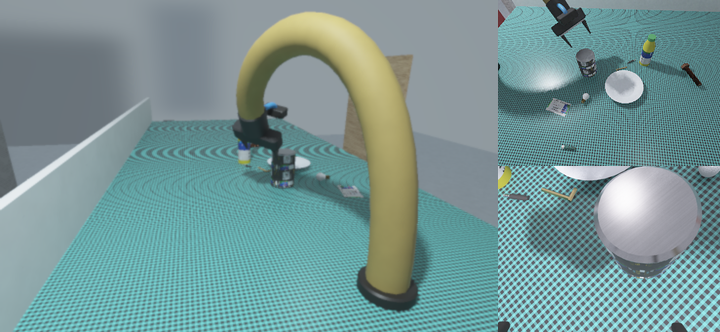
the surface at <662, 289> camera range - 211 mm
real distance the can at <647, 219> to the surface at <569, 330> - 169 mm
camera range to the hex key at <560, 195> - 262 mm
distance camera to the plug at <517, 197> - 272 mm
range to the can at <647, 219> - 120 mm
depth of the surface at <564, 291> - 229 mm
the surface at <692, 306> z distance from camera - 201 mm
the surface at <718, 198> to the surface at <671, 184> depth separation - 104 mm
